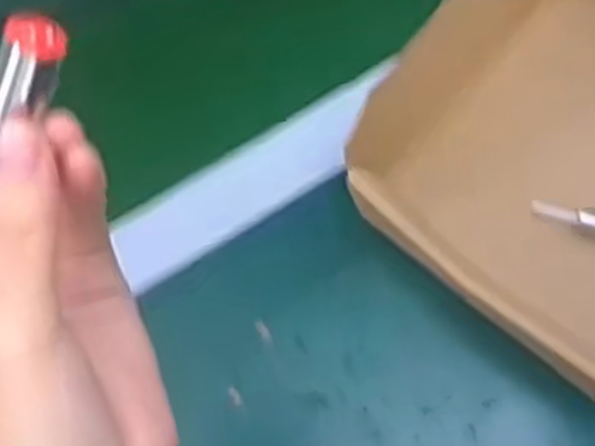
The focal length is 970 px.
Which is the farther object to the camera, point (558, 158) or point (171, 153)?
point (171, 153)

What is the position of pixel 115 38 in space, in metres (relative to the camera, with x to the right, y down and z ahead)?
(-0.177, -0.179, 0.987)

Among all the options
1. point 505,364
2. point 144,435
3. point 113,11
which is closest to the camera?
point 144,435

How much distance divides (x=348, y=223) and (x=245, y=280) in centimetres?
6.5

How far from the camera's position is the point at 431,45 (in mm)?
529

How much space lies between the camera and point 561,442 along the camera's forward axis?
489 mm

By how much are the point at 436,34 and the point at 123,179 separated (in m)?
0.561

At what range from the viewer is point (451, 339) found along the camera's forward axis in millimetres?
517

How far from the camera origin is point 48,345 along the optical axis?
0.257m

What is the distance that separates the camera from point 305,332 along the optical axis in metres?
0.526

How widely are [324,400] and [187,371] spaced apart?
75mm

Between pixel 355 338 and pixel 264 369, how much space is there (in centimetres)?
5.2

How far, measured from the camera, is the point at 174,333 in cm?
52.5

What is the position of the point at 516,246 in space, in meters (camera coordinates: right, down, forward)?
(0.122, 0.013, 0.532)

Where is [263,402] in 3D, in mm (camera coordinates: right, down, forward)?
(-18, 97, 517)

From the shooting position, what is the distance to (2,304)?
25.4 cm

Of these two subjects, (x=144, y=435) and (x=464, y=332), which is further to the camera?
(x=464, y=332)

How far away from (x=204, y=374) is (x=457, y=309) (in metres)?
0.141

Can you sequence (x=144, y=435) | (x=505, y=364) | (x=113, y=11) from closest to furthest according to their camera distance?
(x=144, y=435), (x=505, y=364), (x=113, y=11)

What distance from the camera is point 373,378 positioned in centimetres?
51.6

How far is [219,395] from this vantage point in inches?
20.41

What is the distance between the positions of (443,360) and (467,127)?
5.11 inches

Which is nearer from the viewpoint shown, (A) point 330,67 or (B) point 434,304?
(B) point 434,304
